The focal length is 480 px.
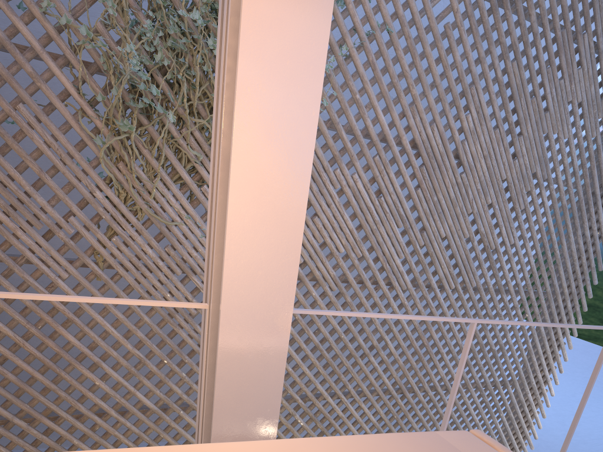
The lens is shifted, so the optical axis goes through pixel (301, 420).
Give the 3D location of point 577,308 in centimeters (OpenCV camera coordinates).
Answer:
(230, -94, 405)

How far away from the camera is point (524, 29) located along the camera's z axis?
2.71m

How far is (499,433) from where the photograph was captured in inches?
169

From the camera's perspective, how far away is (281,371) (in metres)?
1.03

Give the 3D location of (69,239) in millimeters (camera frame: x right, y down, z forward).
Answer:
(-1013, -791, 2118)

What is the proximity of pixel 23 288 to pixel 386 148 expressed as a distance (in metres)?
2.02

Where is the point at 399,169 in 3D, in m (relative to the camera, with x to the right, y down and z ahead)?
(0.55, -1.42, 2.74)

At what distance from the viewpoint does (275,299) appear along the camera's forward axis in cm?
96

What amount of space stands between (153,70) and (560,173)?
108 inches

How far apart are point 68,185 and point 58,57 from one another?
462 mm

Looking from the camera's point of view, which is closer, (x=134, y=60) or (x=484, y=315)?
(x=134, y=60)

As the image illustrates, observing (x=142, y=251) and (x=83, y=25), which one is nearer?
(x=83, y=25)

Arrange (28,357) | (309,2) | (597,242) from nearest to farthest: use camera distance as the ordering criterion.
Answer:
(309,2) < (28,357) < (597,242)

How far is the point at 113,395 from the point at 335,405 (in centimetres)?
141

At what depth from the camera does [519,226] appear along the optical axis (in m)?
3.36

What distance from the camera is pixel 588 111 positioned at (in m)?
3.20

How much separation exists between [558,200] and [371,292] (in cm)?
171

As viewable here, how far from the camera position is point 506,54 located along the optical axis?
2728 mm

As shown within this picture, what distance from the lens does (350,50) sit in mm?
2330

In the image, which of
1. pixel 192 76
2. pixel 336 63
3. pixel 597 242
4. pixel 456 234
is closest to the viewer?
pixel 192 76

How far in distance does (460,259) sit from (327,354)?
113cm

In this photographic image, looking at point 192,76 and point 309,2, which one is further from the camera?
point 192,76

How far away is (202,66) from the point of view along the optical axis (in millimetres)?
2094
